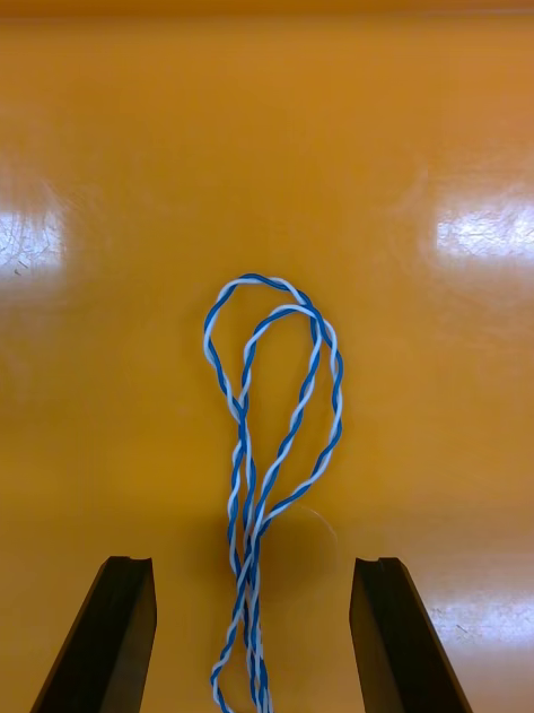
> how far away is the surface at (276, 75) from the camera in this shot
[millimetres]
It's roughly 102 millimetres from the lens.
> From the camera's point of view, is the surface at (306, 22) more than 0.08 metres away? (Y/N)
Y
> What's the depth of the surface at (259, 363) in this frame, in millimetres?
Close to 114 millimetres.
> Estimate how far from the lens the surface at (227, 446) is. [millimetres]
Maybe 118 millimetres.
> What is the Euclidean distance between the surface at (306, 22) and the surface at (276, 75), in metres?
It's about 0.013 metres.
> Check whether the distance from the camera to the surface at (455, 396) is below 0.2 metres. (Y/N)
Y
